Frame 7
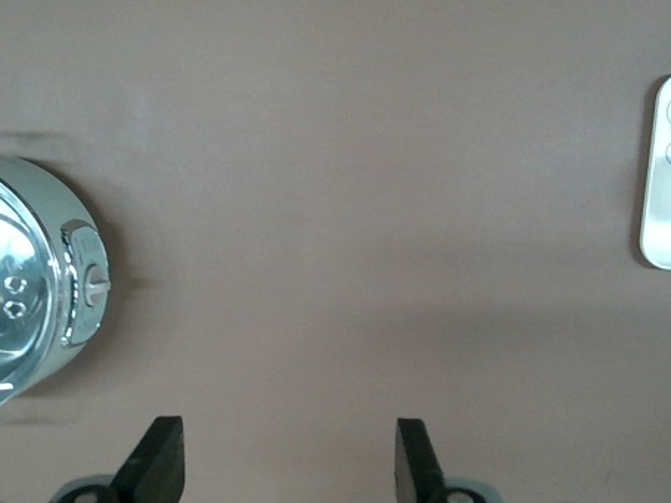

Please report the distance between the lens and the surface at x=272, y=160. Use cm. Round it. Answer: ~63cm
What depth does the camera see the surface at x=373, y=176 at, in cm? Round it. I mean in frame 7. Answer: ~64cm
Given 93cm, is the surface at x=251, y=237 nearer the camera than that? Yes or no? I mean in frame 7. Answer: yes
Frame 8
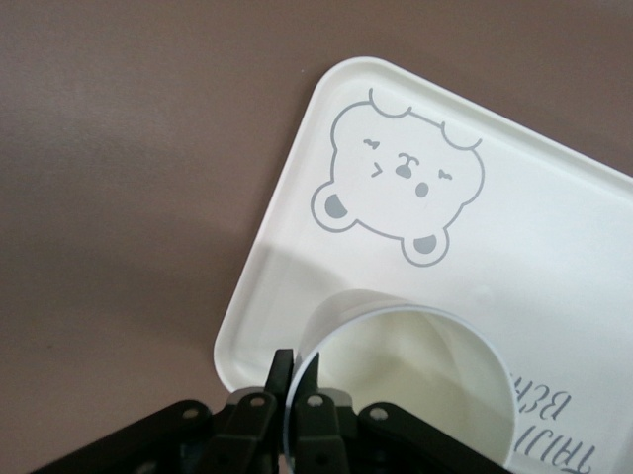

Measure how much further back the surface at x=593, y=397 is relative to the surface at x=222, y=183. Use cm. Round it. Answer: ~4cm
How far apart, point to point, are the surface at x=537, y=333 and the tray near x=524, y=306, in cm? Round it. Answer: ~2cm
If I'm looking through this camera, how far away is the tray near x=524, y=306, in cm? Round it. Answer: ~26cm
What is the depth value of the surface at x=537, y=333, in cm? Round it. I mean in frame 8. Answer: ~26cm
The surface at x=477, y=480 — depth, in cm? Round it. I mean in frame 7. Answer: ~68cm
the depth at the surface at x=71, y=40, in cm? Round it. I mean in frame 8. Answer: ~22cm
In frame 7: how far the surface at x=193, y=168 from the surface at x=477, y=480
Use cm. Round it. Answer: ~49cm
